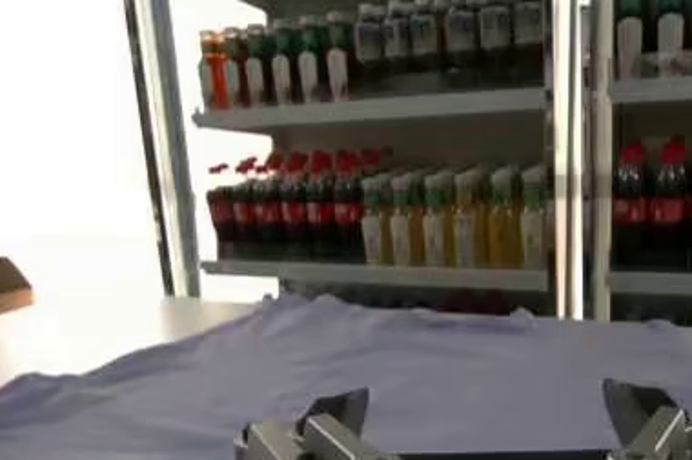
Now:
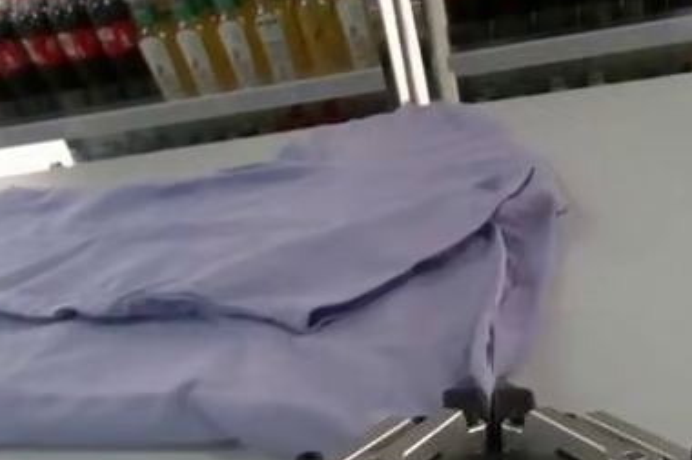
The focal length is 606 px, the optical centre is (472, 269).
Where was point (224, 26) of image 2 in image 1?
[428, 217]
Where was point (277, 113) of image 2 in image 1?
[451, 292]
